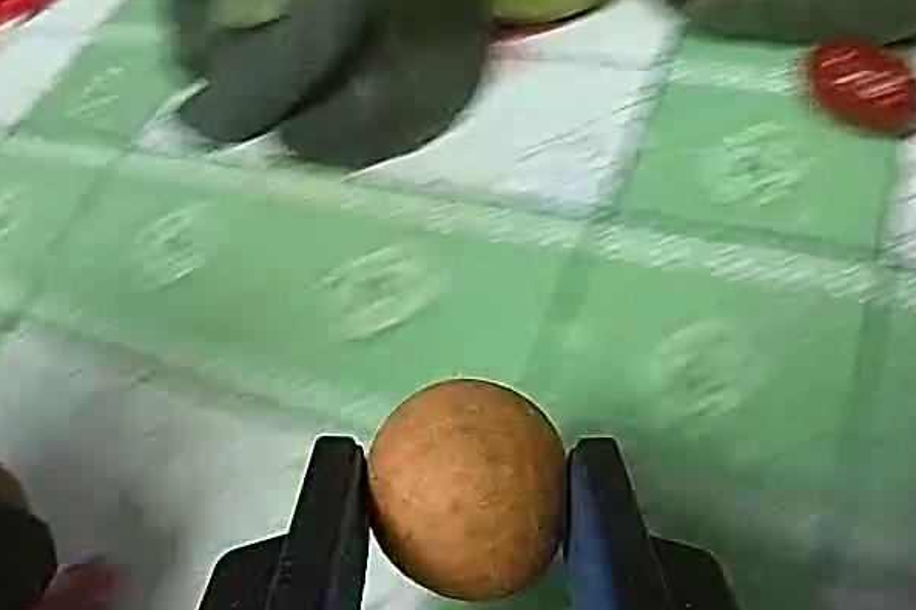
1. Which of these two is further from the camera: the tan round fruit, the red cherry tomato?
the red cherry tomato
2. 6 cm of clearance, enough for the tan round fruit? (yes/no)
yes
